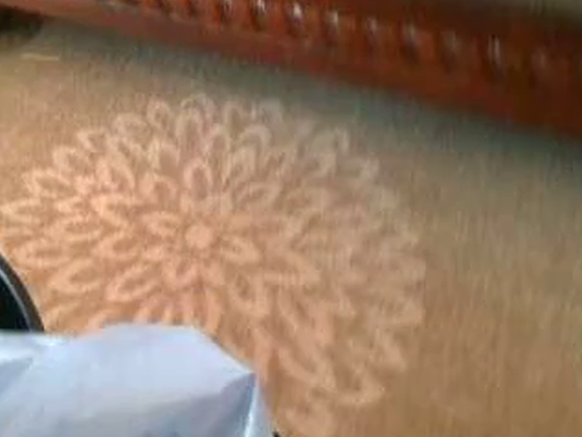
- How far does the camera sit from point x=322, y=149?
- 730 mm
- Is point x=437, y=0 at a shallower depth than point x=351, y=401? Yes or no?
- no
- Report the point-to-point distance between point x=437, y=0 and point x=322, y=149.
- 184 mm
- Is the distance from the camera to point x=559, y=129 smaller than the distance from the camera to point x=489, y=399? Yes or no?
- no
